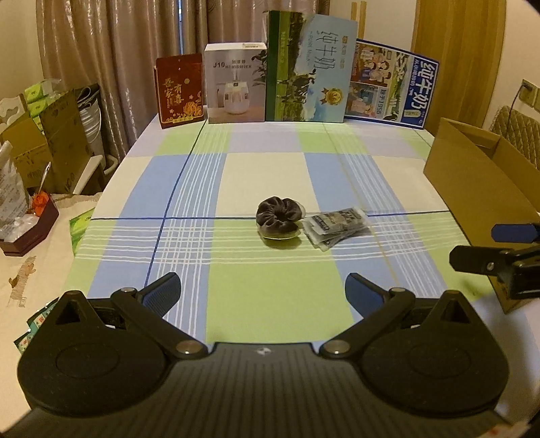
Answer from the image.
**Question:** How wide must the gripper open to fit around the scrunchie at pixel 278,215? A rough figure will do.
**Answer:** Looks like 6 cm.

**Question:** Tell me how far it is between the scrunchie at pixel 278,215 and the brown cardboard box at pixel 479,184. A rough figure will do.
**Answer:** Roughly 32 cm in a straight line.

**Question:** Estimate how far from the lens the brown cardboard box at pixel 479,184 is. A rough figure will do.
**Answer:** 28 cm or so.

